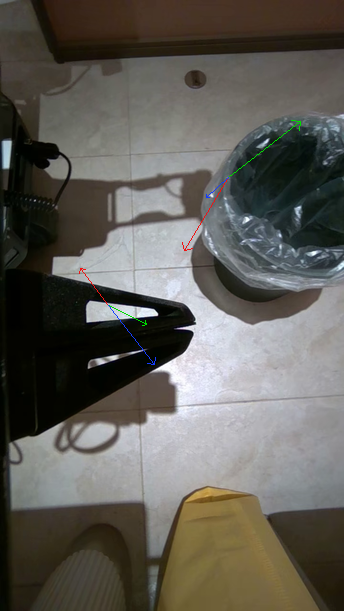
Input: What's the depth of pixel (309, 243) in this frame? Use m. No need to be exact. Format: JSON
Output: {"value_m": 0.52}
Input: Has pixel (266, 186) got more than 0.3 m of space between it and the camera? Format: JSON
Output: {"value": true}
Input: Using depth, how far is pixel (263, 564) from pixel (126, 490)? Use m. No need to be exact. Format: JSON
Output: {"value_m": 0.30}
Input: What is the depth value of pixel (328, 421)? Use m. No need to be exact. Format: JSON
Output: {"value_m": 0.63}
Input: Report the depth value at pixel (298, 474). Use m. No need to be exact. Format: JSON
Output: {"value_m": 0.61}
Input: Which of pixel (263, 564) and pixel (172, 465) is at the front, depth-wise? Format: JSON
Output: {"value": "pixel (263, 564)"}
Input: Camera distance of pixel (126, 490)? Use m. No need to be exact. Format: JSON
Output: {"value_m": 0.61}
